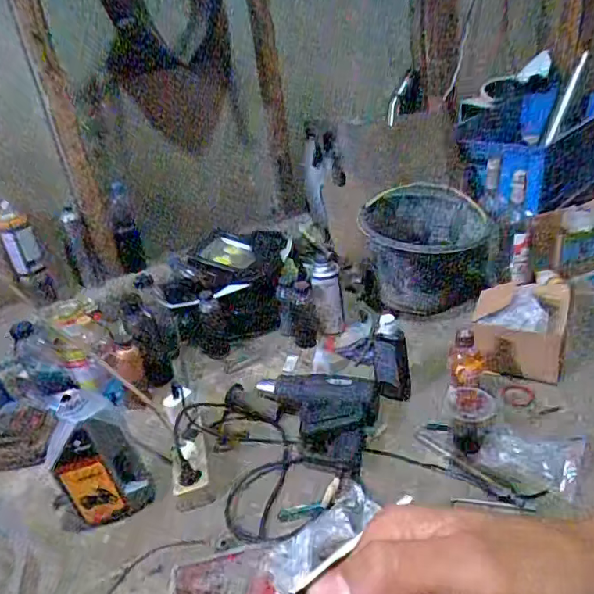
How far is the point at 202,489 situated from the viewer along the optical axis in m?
0.776

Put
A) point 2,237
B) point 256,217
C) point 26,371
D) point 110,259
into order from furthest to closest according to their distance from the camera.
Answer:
point 256,217 → point 110,259 → point 2,237 → point 26,371

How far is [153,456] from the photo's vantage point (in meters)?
0.883

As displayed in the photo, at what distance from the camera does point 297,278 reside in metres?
1.061

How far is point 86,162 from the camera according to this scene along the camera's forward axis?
1158 mm

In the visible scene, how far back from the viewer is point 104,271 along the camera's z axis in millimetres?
1313

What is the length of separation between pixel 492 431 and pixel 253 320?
54.0cm

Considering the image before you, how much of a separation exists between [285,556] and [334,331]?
0.511 meters

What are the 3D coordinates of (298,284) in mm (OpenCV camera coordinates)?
(2, -27, 1039)

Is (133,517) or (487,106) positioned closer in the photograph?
(133,517)

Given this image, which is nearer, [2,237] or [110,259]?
[2,237]

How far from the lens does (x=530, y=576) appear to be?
0.589 ft

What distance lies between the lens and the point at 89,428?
70.0 cm

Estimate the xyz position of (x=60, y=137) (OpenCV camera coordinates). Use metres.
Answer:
(-0.525, -0.353, 1.109)

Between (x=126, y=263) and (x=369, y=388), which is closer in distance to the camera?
(x=369, y=388)

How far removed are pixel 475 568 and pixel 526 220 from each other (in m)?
1.014

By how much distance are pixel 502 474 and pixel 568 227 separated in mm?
643

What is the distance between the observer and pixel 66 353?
1.005 m

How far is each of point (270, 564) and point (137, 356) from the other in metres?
0.493

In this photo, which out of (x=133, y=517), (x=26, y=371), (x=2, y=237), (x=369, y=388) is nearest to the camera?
(x=133, y=517)

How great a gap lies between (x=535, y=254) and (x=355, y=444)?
1.977 ft

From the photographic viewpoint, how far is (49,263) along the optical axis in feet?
3.995

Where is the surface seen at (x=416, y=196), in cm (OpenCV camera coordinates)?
(27.2, -22.9, 114.0)
